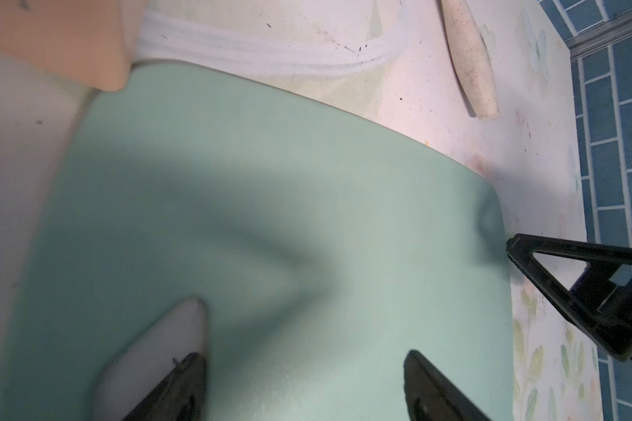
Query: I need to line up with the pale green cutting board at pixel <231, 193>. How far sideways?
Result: Left: 3.2 centimeters
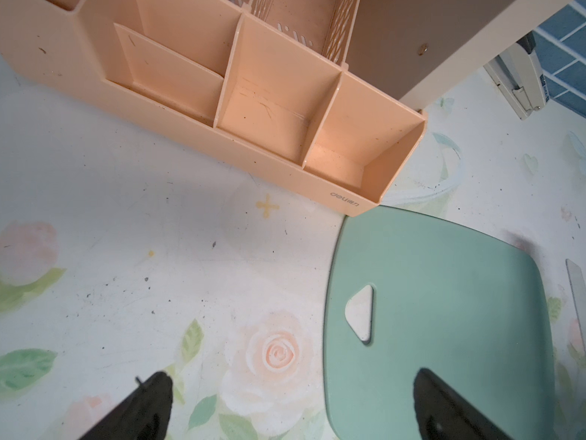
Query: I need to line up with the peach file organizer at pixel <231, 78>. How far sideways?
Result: Left: 5.0 centimeters
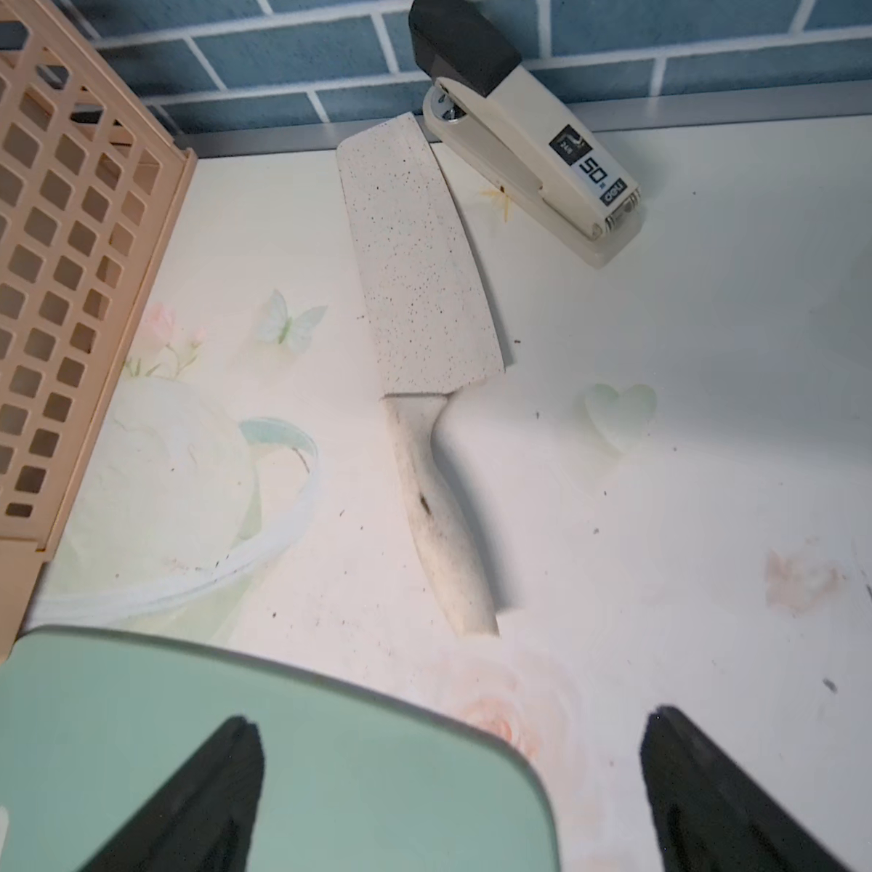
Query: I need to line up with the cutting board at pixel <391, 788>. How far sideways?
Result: Left: 2.0 centimeters
